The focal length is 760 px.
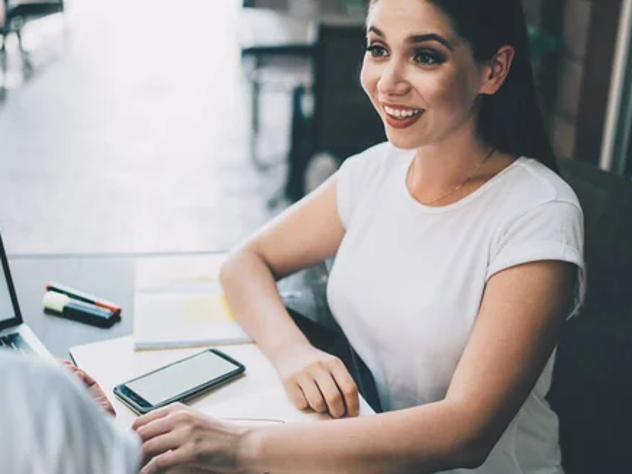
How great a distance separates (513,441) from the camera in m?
1.08

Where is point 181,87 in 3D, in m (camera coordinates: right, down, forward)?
(-1.00, -1.12, 5.67)

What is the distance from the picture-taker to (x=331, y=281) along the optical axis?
4.00 ft

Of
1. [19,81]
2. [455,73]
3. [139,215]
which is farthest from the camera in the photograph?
[19,81]

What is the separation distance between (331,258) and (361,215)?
0.69 feet

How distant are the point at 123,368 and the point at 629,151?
2.01 meters

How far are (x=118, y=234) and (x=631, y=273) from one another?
260 cm

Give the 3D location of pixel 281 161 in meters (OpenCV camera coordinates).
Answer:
(-0.19, -0.42, 4.25)

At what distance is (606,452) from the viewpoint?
1.18 m

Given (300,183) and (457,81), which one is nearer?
(457,81)

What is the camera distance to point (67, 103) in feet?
17.0

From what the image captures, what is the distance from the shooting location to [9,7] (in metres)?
5.34

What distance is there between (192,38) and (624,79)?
528cm

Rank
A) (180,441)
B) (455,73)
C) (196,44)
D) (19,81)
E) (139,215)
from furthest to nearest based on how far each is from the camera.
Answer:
(196,44) > (19,81) > (139,215) > (455,73) > (180,441)

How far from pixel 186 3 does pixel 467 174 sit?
8.22 m

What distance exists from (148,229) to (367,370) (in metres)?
2.41

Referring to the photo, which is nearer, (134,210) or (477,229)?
(477,229)

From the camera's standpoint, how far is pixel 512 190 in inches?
42.1

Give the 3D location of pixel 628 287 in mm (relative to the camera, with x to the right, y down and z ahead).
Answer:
(466, 76, 1153)

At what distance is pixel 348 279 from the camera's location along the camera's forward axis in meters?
1.18

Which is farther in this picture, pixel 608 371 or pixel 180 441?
pixel 608 371

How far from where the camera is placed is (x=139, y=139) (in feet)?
15.0

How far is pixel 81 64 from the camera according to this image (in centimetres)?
611
